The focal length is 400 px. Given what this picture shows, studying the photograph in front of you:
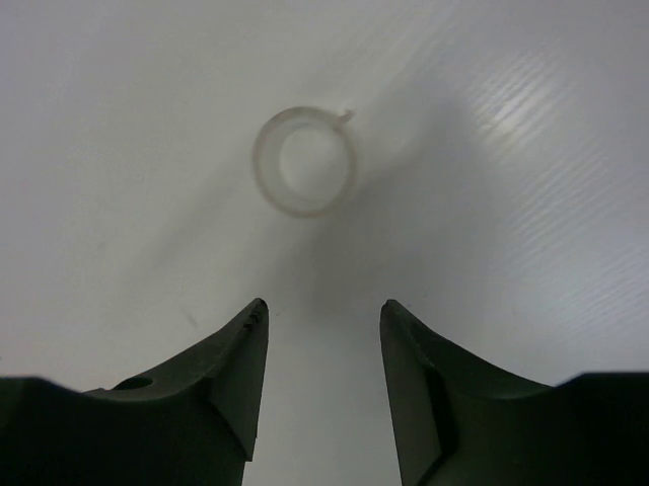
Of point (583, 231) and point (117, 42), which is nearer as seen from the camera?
point (583, 231)

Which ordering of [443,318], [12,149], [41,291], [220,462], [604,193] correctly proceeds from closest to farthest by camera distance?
[220,462]
[604,193]
[443,318]
[12,149]
[41,291]

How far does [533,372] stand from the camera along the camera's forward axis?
0.648 ft

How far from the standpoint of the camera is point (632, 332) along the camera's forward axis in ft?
0.596

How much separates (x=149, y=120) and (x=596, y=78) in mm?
216

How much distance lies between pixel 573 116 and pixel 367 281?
119 millimetres

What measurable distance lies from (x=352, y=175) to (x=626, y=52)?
0.122m

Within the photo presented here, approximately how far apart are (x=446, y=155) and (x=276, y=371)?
0.501 ft

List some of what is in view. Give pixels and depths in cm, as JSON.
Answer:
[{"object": "loose tape roll", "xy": [303, 161], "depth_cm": 20.0}]

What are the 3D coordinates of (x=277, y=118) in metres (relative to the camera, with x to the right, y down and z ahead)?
(-0.026, -0.063, 0.196)

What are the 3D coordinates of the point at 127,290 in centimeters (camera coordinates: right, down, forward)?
(-12.7, 2.8, 24.9)

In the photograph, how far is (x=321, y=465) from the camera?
0.244m

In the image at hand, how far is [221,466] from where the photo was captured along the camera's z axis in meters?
0.082

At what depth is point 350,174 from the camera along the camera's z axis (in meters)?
0.196

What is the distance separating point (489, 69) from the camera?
17.1 centimetres

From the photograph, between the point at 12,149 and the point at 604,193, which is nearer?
the point at 604,193

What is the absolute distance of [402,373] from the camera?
105 millimetres

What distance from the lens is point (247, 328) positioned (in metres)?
0.111
